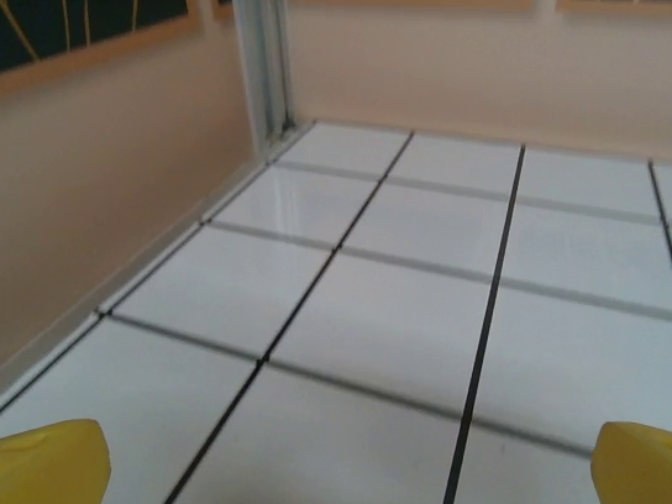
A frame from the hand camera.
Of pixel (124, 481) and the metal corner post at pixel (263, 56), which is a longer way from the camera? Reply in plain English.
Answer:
Between pixel (124, 481) and the metal corner post at pixel (263, 56), the object deeper in the scene is the metal corner post at pixel (263, 56).
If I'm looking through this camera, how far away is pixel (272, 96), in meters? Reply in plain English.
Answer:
In this image, the depth of pixel (272, 96) is roughly 0.527 meters.
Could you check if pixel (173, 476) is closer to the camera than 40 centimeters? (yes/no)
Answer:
Yes.
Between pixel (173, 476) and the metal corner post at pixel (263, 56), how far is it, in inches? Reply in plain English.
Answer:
Pixel (173, 476) lies at a distance from the metal corner post at pixel (263, 56) of about 16.6 inches.
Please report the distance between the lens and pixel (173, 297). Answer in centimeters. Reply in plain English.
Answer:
From the lens, pixel (173, 297) is about 28.2 centimeters away.
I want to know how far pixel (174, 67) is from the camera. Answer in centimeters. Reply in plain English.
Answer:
From the viewpoint of this photo, pixel (174, 67) is 40.5 centimeters away.
